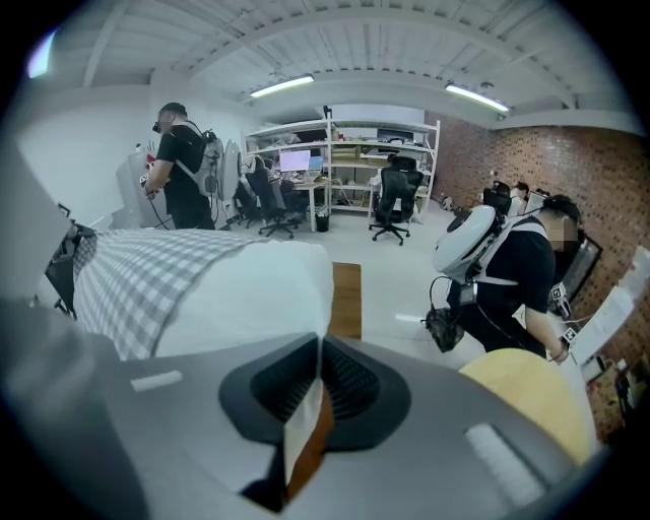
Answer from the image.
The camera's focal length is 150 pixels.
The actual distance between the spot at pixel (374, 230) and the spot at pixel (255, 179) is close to 1.76 m.
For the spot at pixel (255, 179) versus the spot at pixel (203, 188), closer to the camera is the spot at pixel (203, 188).
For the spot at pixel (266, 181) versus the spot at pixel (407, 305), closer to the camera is the spot at pixel (407, 305).
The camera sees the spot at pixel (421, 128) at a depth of 1.96 m.
